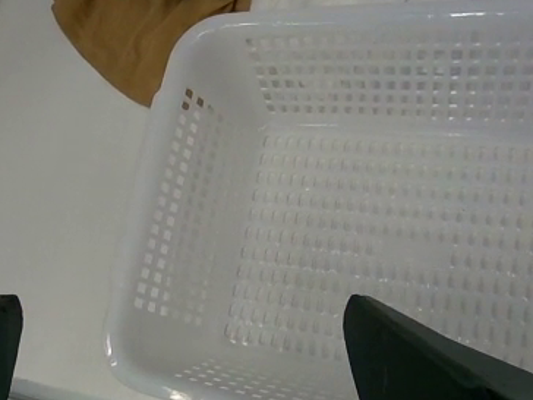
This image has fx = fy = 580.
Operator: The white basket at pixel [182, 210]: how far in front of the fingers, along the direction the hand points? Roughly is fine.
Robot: Something like 8 inches.
